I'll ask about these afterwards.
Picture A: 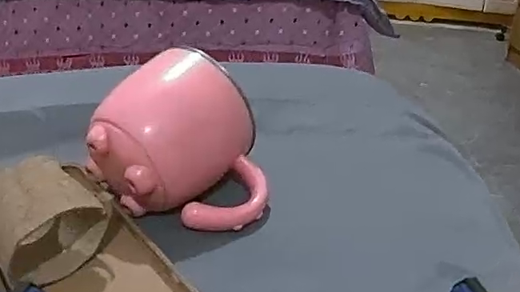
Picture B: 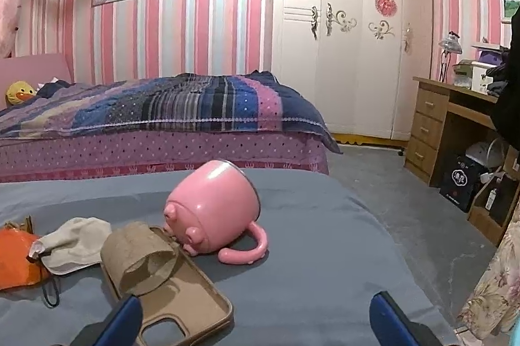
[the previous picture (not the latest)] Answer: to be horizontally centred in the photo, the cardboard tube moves right.
